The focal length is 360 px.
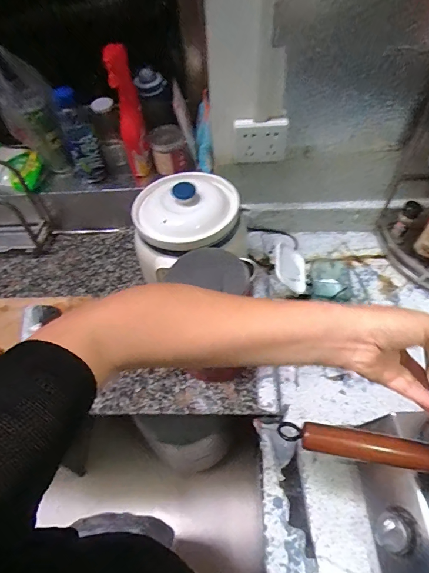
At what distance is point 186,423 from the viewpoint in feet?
3.150

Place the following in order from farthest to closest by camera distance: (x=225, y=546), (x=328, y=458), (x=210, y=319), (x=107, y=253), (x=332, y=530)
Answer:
1. (x=225, y=546)
2. (x=107, y=253)
3. (x=328, y=458)
4. (x=332, y=530)
5. (x=210, y=319)

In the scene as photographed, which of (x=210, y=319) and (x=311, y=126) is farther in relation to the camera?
(x=311, y=126)

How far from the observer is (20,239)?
3.018 feet

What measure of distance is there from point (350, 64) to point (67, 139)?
0.605 m

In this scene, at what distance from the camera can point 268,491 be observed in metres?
0.586

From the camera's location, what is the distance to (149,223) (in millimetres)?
675

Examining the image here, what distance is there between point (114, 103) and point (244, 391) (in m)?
0.693

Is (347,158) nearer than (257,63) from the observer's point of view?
No

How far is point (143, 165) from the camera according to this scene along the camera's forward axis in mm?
853

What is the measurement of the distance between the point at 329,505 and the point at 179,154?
0.754 m

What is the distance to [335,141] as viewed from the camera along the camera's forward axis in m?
0.764

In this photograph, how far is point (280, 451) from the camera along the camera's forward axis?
24.70 inches

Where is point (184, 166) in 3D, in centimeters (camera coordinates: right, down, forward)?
(-7.2, -29.0, 86.7)

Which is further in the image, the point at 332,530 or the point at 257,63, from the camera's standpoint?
the point at 257,63

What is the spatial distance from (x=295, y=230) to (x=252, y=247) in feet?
0.441

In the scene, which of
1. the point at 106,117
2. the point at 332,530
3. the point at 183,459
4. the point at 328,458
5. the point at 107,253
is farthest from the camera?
the point at 183,459

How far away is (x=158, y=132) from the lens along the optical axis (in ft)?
2.713

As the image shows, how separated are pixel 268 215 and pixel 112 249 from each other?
0.405 m

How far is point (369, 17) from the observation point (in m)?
0.589

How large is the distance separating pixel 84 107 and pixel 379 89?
63.2 cm

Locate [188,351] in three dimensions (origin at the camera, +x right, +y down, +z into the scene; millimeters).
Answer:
(-20, 51, 282)

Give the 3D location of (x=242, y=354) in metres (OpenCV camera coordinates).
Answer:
(0.022, 0.054, 0.285)
